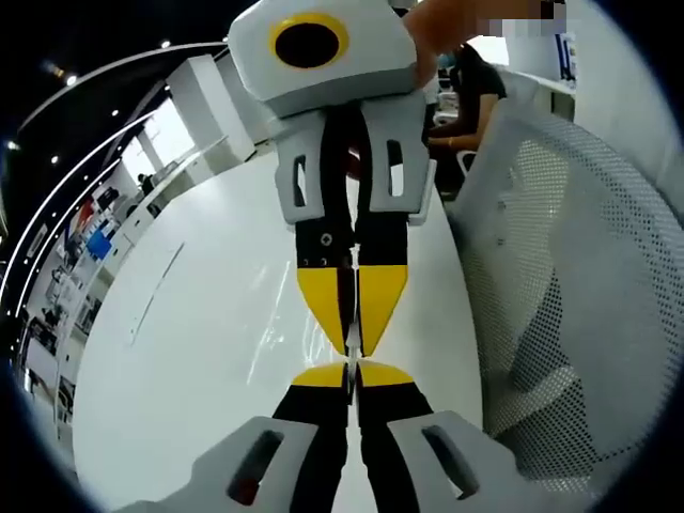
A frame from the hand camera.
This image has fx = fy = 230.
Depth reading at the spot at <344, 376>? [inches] 3.6
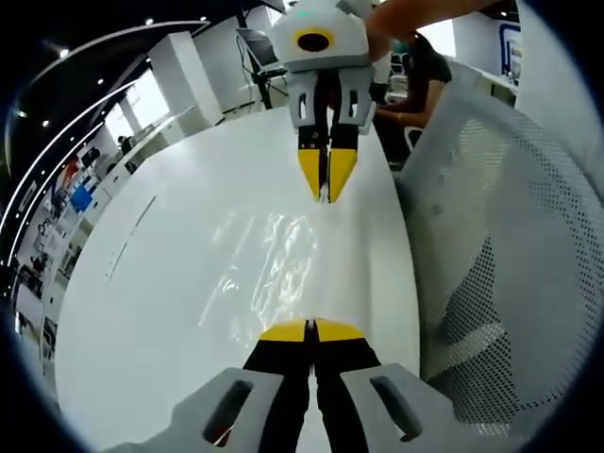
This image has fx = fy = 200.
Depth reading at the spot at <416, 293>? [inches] 6.5
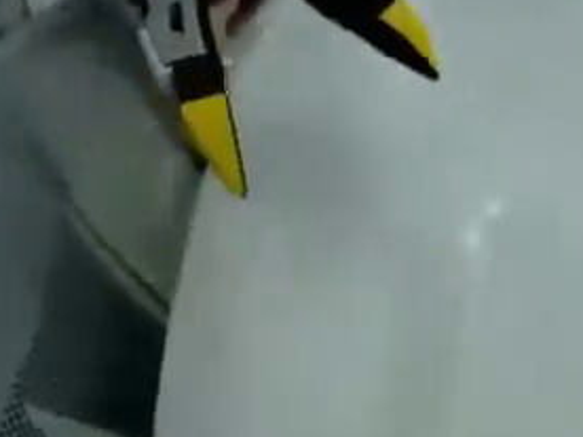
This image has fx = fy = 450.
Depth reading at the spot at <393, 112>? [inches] 13.5
